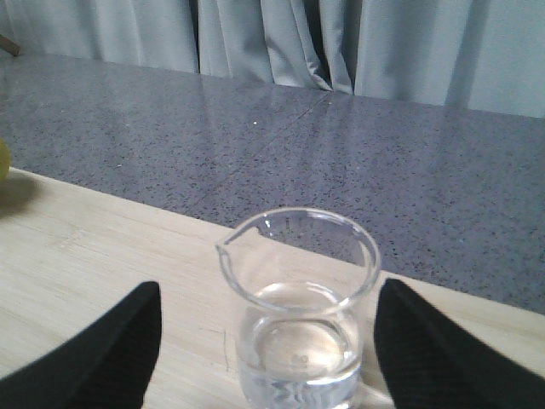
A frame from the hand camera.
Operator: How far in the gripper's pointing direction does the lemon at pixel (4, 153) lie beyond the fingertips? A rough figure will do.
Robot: 15 cm forward.
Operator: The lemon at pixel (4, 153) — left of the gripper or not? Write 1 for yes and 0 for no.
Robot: 1
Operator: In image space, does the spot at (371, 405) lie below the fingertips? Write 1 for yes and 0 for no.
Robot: 1.
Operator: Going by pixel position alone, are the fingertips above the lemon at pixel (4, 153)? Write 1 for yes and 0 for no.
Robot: 0.
